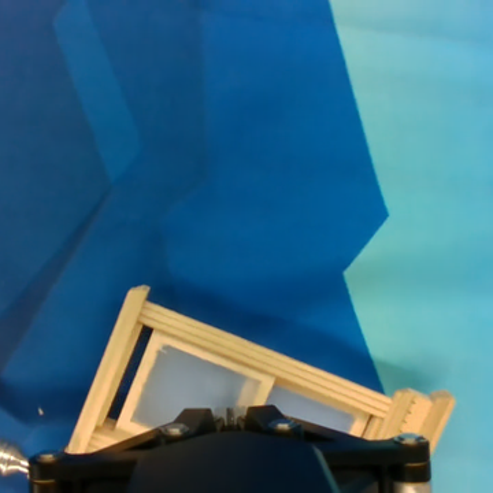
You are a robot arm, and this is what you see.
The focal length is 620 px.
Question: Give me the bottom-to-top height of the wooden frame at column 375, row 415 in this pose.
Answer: ~21mm

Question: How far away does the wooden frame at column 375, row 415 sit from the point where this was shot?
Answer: ~277mm

